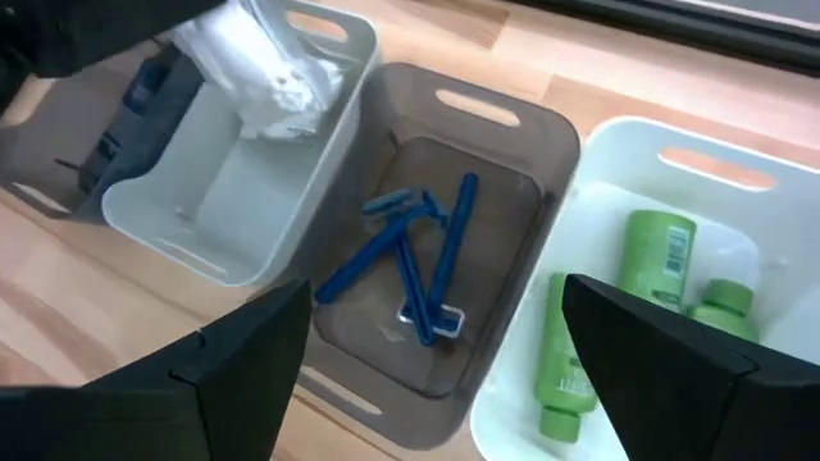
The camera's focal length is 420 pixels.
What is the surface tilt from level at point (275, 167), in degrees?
3
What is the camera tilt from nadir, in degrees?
18
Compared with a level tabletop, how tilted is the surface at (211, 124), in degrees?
88
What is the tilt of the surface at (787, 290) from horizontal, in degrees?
88
